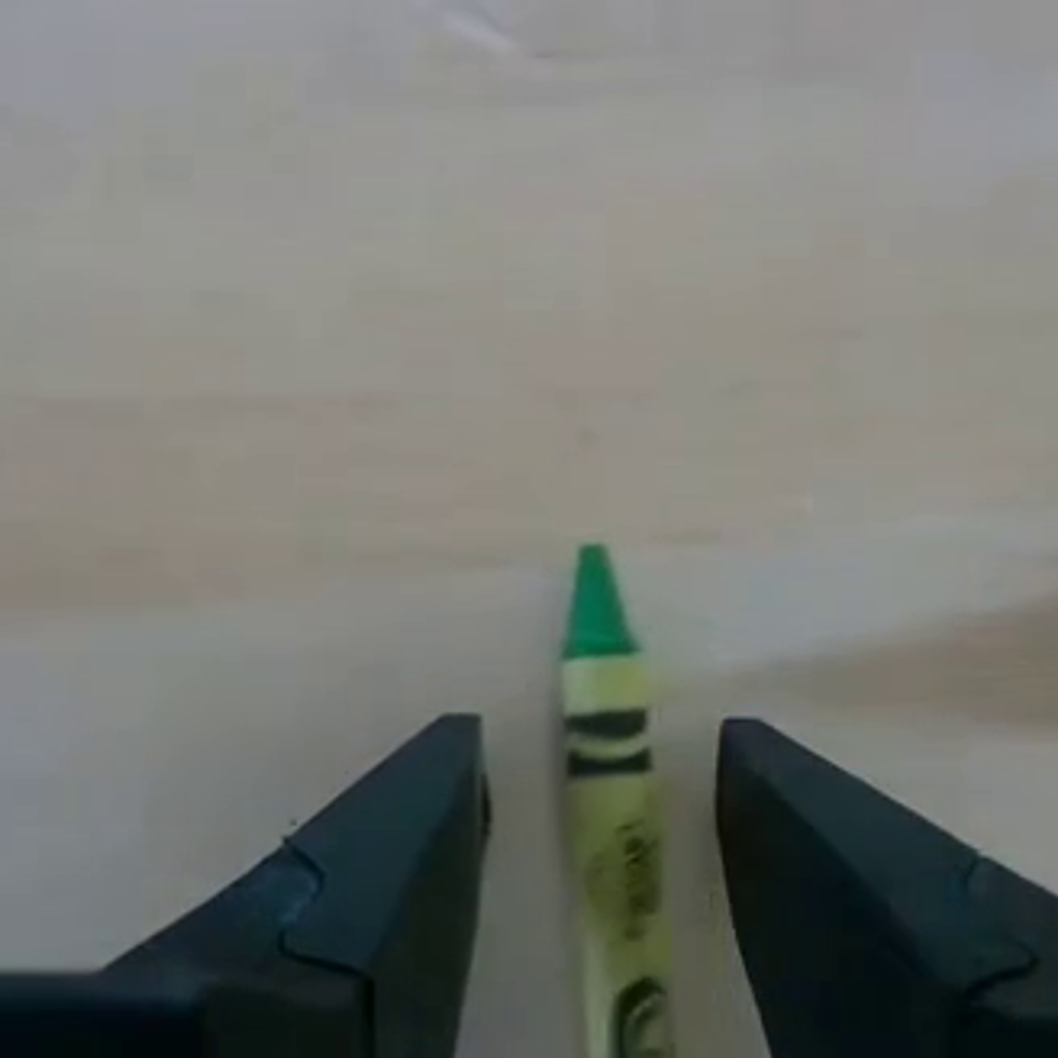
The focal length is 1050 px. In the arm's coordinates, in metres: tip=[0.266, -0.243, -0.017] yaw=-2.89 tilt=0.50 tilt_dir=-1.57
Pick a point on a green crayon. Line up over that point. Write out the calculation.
Green crayon: at (608, 811)
Spot straight below the gripper: (607, 770)
Error right in the image ≈ -0.004 m
Error up in the image ≈ -0.002 m
Image right, in the arm's axes = (cos(yaw), sin(yaw)) = (cos(-2.89), sin(-2.89)) = (-0.969, -0.249)
Image up, in the arm's axes = (-sin(yaw), cos(yaw)) = (0.249, -0.969)
Move = error right × image right + error up × image up = -0.004 × (-0.969, -0.249) + (-0.002) × (0.249, -0.969) = (0.003, 0.003) m
Target = tip + move = (0.266, -0.243) + (0.003, 0.003) = (0.269, -0.240) m
Length of the move = √(0.003² + 0.003²) = 0.004 m
Lined up already (within 0.02 m)? 0.004 < 0.02, so yes
